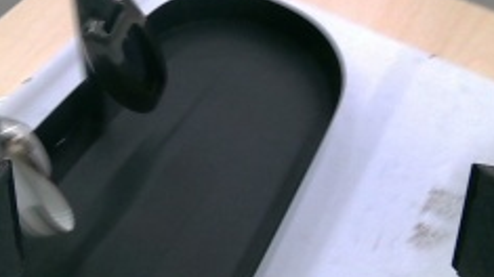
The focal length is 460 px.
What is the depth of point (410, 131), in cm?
33.0
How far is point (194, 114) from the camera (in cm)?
32.7
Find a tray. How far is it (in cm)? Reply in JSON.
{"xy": [179, 177], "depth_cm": 30.0}
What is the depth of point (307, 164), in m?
0.30
